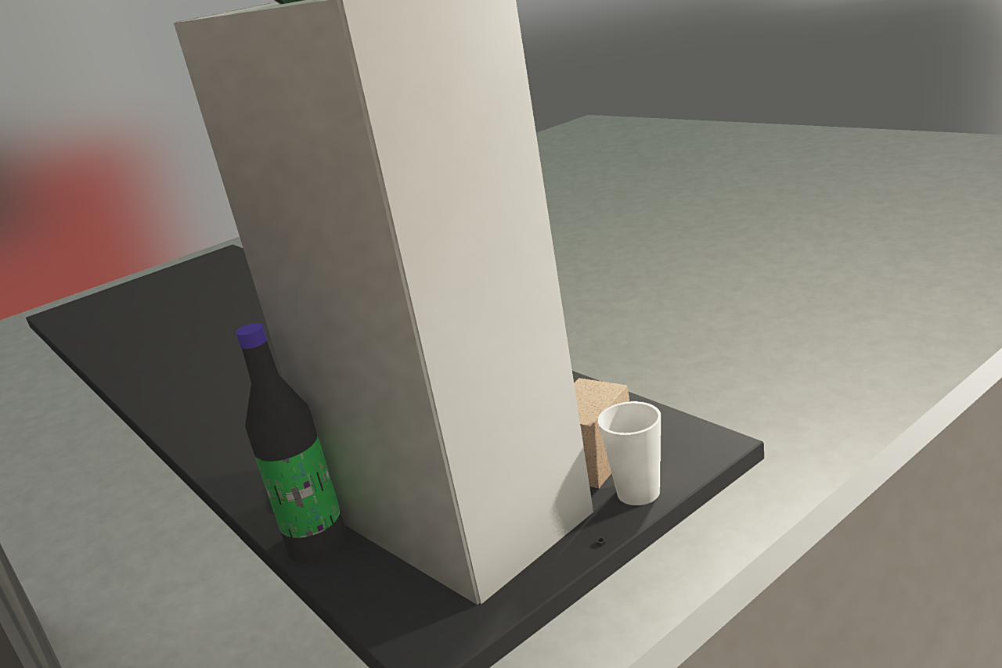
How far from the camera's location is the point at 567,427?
3.215ft

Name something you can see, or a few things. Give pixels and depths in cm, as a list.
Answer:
- bottle (290,457): 98.8 cm

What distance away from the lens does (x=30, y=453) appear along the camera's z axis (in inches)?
125.46

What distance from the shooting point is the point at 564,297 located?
12.059ft

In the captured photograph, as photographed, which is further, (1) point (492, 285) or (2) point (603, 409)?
(2) point (603, 409)

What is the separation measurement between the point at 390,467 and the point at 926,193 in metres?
3.881

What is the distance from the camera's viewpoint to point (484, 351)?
2.834 ft

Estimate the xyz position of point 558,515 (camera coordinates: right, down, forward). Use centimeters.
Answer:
(6.7, 21.1, 100.0)

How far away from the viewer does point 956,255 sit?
3.391 m

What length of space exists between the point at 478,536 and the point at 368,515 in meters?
0.192

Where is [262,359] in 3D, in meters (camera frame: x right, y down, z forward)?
(-0.267, 0.028, 0.962)

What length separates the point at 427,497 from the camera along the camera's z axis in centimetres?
91.5

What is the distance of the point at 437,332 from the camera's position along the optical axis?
0.815 metres

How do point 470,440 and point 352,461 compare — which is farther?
point 352,461

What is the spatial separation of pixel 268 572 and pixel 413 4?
1903mm

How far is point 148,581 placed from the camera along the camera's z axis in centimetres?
235.4

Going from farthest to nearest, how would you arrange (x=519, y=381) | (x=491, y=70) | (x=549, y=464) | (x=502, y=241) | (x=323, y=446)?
(x=323, y=446)
(x=549, y=464)
(x=519, y=381)
(x=502, y=241)
(x=491, y=70)

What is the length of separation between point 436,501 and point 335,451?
19.0 cm
